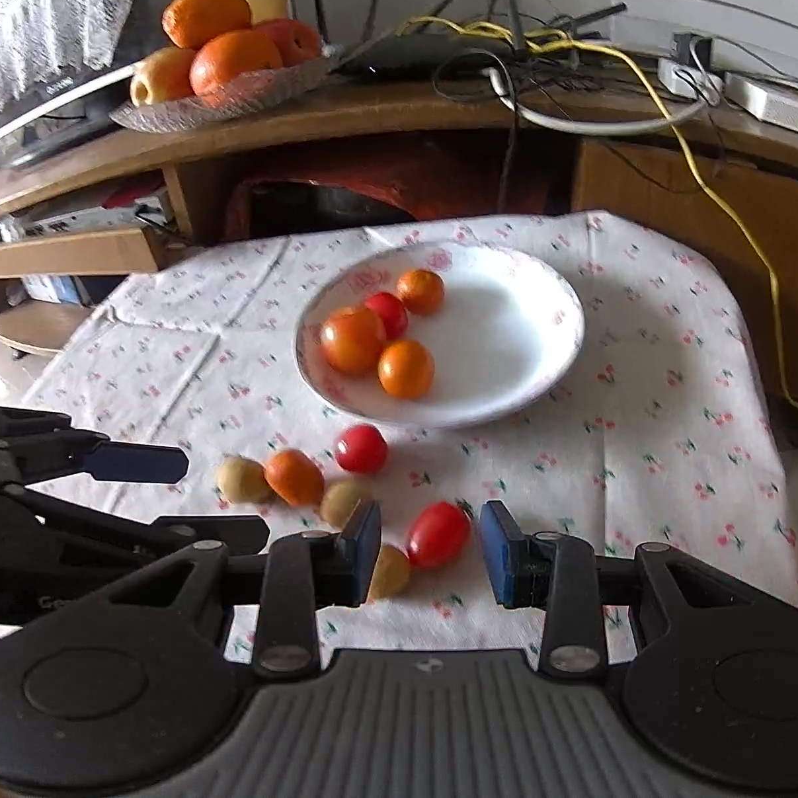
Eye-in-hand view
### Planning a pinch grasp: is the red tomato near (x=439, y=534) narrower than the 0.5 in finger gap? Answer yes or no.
no

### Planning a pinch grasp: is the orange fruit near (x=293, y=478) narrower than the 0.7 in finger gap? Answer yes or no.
no

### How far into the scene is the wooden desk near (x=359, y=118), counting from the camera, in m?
0.349 m.

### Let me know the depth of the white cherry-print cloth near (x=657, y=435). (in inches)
10.2 in from the camera.

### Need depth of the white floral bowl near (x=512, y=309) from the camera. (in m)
About 0.331 m.

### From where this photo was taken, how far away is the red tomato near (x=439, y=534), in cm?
Its depth is about 21.4 cm.

